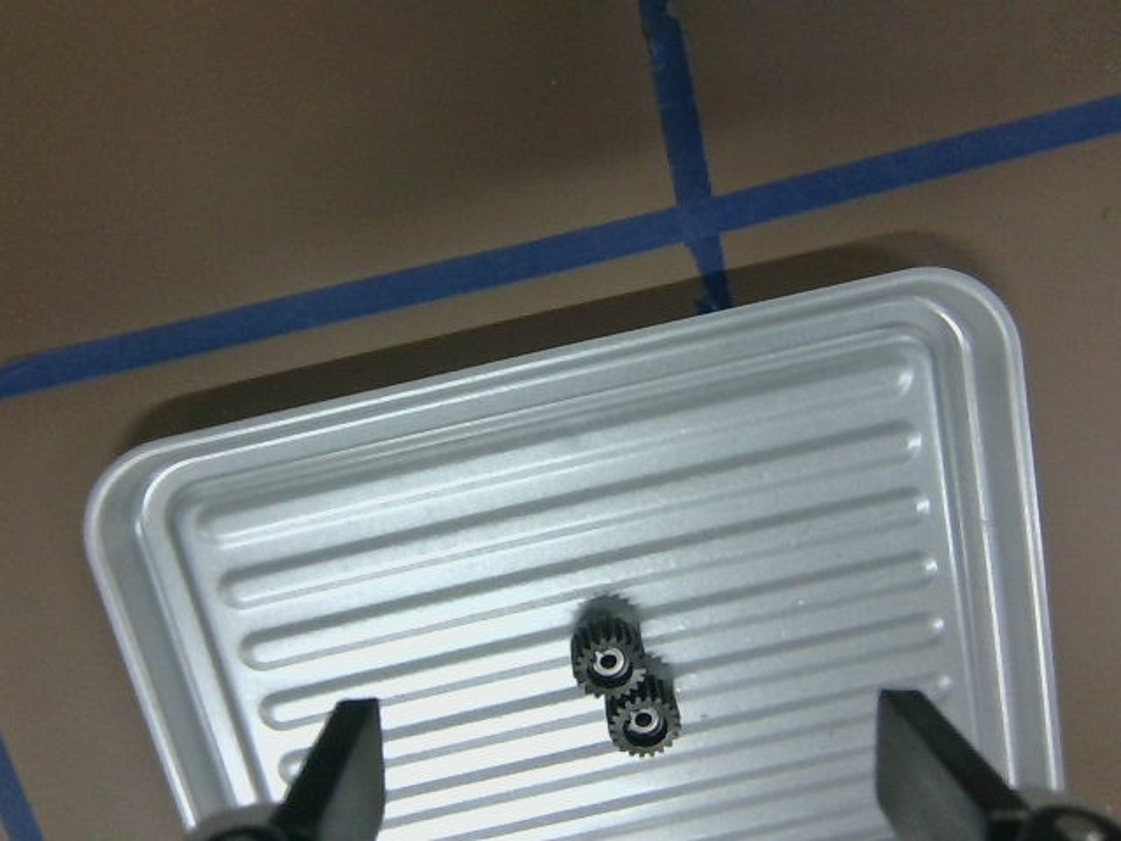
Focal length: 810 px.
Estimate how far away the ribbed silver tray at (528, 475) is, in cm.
24.0
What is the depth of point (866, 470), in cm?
23.7
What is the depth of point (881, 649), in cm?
24.9
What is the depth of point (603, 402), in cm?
22.9
